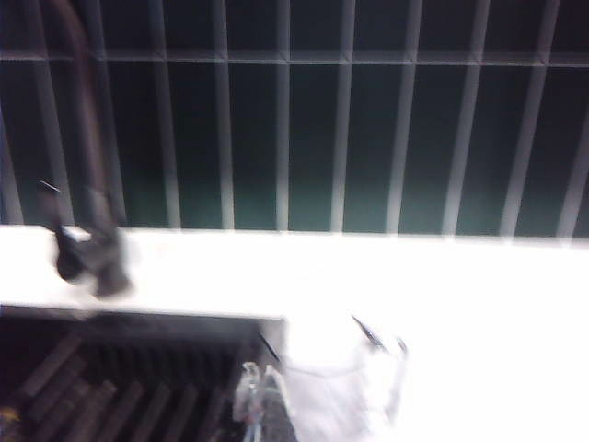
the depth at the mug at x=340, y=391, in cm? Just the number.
38.5

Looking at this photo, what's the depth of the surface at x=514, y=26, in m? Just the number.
0.481

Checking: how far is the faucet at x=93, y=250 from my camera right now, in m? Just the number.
0.483

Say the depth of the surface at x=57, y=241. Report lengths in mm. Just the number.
452

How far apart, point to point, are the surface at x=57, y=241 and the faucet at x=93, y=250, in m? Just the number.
0.040

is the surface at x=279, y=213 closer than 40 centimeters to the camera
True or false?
False

